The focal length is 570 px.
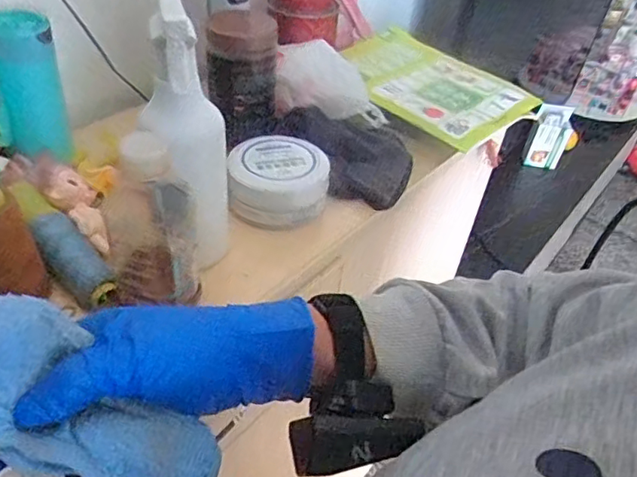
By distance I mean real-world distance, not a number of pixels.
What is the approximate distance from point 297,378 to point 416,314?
0.262ft

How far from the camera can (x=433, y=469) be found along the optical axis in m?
0.263

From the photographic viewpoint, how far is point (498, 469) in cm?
23.7

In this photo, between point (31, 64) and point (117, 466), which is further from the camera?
point (31, 64)

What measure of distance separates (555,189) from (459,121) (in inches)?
45.22

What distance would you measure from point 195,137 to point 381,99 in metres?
0.314

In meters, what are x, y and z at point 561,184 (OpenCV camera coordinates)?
(0.715, -0.158, 1.678)

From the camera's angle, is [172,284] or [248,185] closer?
[172,284]

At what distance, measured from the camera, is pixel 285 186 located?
1.781 feet

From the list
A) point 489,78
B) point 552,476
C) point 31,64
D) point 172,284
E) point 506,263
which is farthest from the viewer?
point 506,263

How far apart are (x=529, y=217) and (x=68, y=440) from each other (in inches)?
64.91

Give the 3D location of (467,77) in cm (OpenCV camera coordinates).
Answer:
(19.5, -21.1, 74.6)

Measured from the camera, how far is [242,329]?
0.300 metres

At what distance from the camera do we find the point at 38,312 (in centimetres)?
26.8

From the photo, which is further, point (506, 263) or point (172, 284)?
point (506, 263)

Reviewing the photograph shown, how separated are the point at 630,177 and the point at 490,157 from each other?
159.1cm

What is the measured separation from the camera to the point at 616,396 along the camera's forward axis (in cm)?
22.3

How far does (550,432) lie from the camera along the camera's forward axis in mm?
233

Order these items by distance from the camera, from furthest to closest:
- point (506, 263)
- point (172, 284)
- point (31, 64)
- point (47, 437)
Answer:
point (506, 263)
point (31, 64)
point (172, 284)
point (47, 437)

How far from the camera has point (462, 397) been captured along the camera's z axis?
321 millimetres

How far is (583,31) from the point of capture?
1.751 metres

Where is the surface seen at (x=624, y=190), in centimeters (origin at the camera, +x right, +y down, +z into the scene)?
(110.1, -17.2, 205.1)
